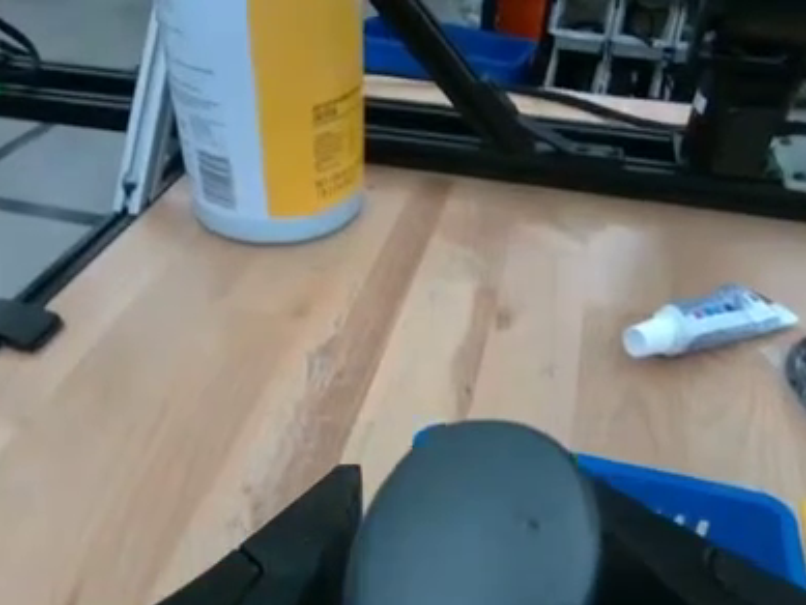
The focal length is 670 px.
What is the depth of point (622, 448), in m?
0.285
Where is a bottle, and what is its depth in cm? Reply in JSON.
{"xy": [266, 79], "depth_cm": 33.2}
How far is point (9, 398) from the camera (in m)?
0.303
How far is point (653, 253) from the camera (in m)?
0.397
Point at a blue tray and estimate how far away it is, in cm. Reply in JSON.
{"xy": [744, 521], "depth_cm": 19.1}
